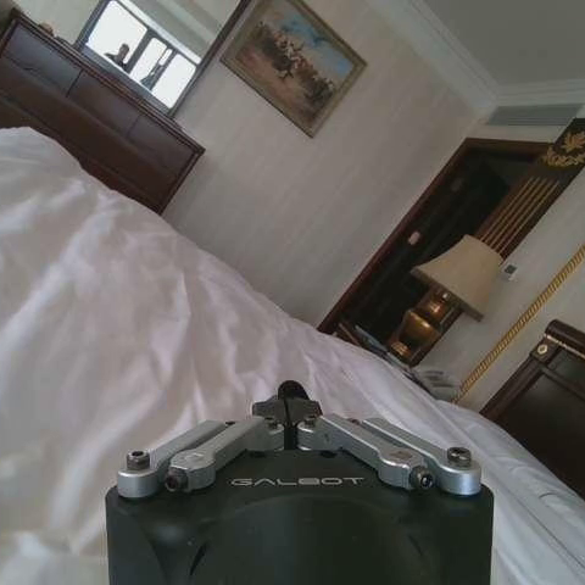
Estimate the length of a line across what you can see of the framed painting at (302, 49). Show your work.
Physical span ≈ 60.0 cm
Edges: (263, 97), (324, 24)
Span in pixels = √((324 - 263)² + (97 - 24)²) = 95 px
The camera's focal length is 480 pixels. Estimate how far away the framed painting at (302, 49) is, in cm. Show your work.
Distance = focal length · physical span / span in pixels = 480 · 60.0 / 95 = 303.2 cm
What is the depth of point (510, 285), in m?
2.485
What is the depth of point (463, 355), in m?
2.484
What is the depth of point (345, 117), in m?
3.335
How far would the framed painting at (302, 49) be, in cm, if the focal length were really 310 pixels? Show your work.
Distance = focal length · physical span / span in pixels = 310 · 60.0 / 95 = 195.8 cm
